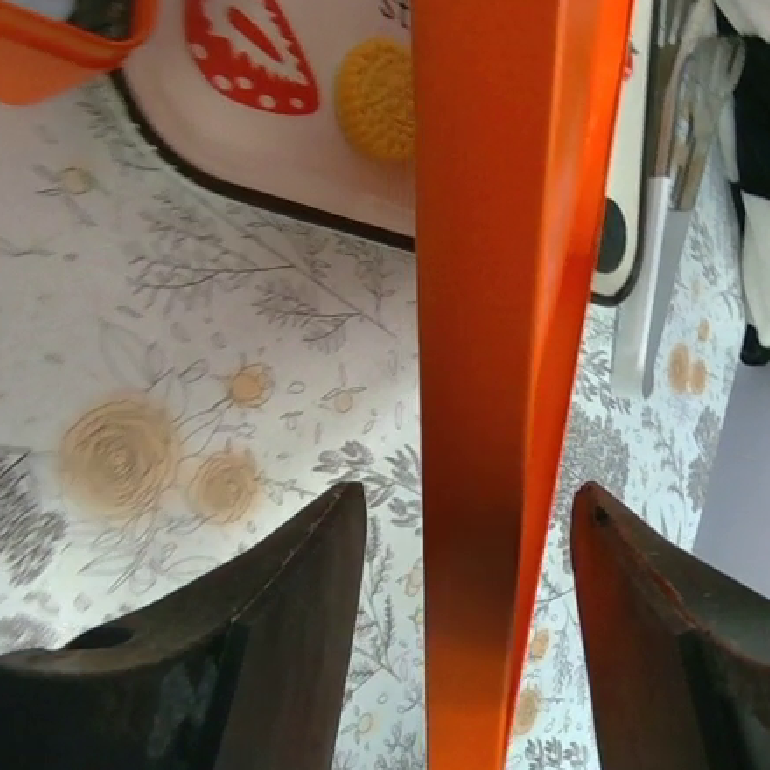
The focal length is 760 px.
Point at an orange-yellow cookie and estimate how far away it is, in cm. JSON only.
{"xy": [373, 79], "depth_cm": 31.2}
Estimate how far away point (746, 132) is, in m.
0.587
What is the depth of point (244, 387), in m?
0.282
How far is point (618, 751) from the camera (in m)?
0.105
